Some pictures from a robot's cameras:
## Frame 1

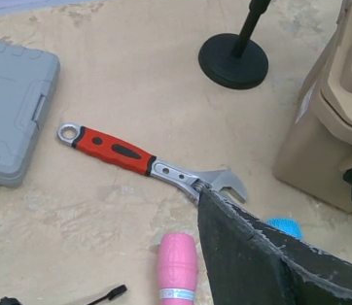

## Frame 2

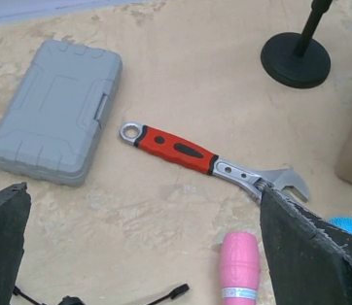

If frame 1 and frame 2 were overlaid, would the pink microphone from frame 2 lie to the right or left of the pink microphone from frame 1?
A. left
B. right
B. right
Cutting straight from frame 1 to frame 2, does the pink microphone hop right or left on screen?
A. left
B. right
B. right
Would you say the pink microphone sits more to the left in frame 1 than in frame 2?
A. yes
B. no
A. yes
